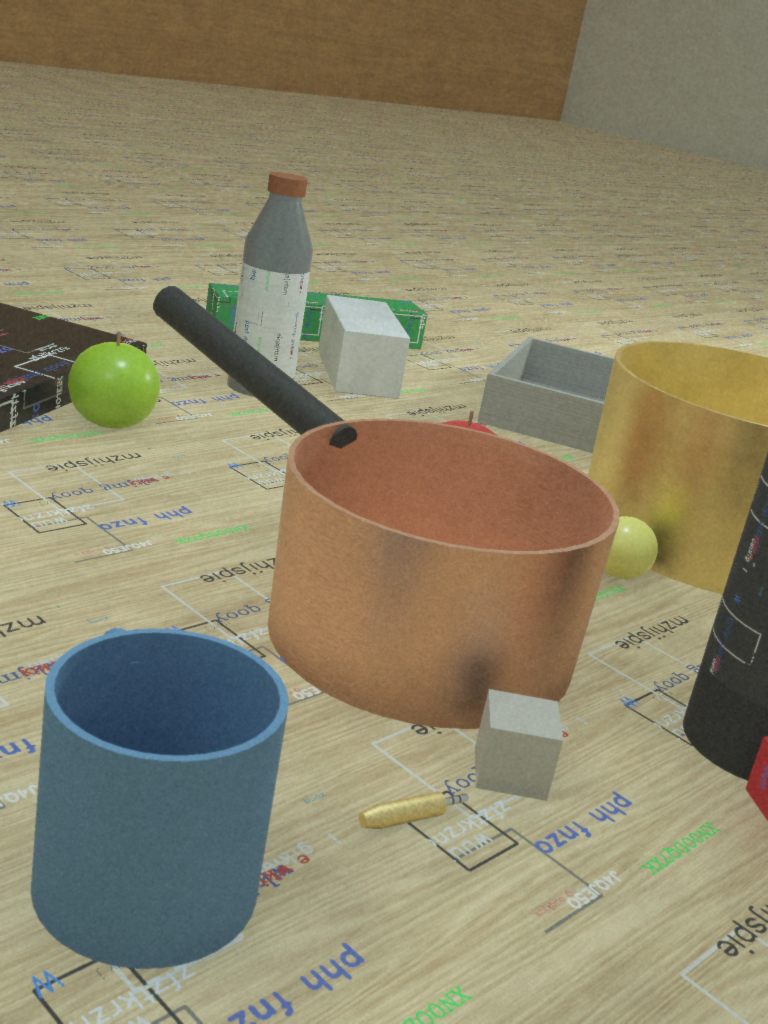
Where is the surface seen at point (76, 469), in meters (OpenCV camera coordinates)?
(-0.199, -0.028, 0.772)

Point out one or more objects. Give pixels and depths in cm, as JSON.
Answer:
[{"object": "pot", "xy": [410, 592], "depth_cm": 53.8}, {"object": "mug", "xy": [148, 818], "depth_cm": 37.5}]

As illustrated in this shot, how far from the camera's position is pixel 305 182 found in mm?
922

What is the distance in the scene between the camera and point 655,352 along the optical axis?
88.2 cm

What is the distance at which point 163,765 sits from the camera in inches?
14.45

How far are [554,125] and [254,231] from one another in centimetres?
389.4

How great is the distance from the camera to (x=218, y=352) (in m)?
0.703

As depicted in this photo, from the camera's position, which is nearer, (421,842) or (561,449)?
(421,842)

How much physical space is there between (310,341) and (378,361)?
158mm

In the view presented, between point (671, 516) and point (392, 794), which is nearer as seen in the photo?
point (392, 794)

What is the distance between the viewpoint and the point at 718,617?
57.9 cm

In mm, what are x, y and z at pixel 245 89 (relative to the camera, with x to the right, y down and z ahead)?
(-424, -1293, 3644)

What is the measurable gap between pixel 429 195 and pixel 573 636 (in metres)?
1.753

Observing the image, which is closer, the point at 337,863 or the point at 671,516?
the point at 337,863

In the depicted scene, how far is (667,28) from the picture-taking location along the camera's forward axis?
4437 millimetres

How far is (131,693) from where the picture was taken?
0.443 metres

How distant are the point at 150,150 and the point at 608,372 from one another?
129.6 centimetres

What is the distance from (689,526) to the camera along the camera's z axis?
75.8cm
